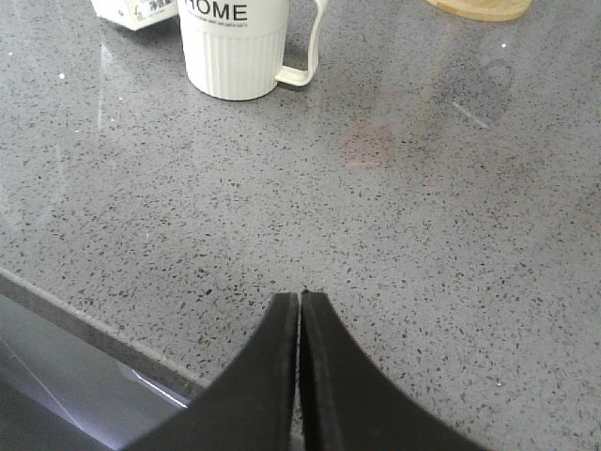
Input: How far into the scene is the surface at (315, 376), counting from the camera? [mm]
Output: The camera is 79 mm from the surface at (315, 376).
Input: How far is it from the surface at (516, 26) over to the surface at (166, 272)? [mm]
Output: They're about 446 mm apart.
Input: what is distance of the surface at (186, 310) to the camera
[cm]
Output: The camera is 24 cm from the surface at (186, 310).
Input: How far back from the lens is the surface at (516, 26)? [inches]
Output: I'd estimate 19 in.
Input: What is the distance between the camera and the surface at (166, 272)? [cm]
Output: It's about 25 cm away.
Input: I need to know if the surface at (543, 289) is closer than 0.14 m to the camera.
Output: no
